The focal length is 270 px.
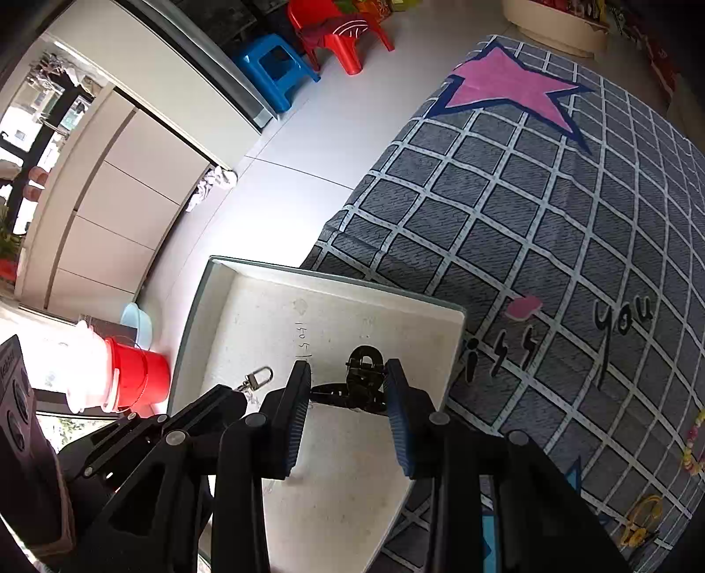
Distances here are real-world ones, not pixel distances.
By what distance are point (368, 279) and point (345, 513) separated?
0.167 meters

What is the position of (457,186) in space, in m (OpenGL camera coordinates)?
(0.084, 0.086, -0.179)

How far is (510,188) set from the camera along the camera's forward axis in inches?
6.38

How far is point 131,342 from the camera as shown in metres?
1.030

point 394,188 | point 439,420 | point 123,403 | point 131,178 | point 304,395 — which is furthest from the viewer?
point 131,178

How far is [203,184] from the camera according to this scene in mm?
1243

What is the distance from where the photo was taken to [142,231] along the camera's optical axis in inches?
43.74

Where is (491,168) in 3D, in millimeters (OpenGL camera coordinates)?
(114, 103, -170)

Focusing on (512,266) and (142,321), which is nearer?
(512,266)

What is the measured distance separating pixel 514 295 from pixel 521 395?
0.062 metres

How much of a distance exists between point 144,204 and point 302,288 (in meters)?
1.400

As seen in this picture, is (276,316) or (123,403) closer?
(276,316)

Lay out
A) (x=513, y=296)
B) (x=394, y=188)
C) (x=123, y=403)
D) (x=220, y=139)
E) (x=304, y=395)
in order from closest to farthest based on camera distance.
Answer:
(x=304, y=395) → (x=513, y=296) → (x=394, y=188) → (x=123, y=403) → (x=220, y=139)

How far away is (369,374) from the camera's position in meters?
0.121

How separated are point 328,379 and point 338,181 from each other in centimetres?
90.7

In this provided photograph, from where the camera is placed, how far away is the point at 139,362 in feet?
2.977

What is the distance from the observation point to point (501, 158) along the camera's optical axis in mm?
168

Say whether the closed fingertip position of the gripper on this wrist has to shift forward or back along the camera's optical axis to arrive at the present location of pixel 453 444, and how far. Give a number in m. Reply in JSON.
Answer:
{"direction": "back", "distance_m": 0.065}

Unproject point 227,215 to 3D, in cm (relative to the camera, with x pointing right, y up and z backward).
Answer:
(-55.2, 39.7, -113.8)

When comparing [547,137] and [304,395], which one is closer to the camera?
[304,395]

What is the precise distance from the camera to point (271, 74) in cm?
104.7

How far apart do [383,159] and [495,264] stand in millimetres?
129

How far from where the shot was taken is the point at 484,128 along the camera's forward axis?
7.04 inches

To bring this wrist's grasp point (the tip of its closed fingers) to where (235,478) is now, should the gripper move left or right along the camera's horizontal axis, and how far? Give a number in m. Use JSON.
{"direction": "left", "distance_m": 0.028}

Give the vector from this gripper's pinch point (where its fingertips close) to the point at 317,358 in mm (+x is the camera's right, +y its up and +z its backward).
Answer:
(-20, -2, -51)

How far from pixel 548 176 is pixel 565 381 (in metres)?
0.151

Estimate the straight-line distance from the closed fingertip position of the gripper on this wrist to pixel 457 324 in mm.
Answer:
70
